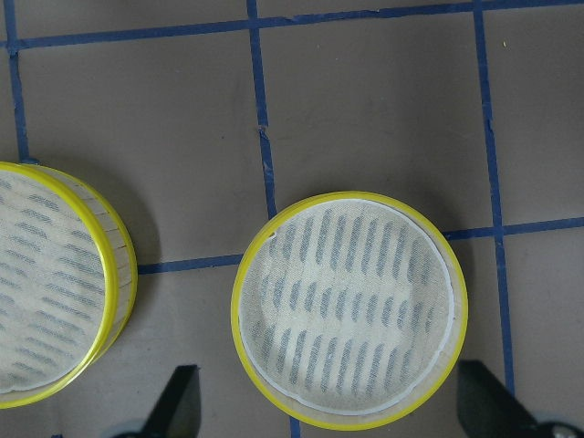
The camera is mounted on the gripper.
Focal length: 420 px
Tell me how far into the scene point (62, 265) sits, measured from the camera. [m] roughly 0.41 m
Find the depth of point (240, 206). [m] roughly 0.44 m
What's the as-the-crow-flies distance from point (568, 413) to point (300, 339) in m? roughly 0.32 m
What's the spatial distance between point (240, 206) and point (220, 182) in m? roughly 0.03 m
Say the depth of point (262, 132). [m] roughly 0.44 m
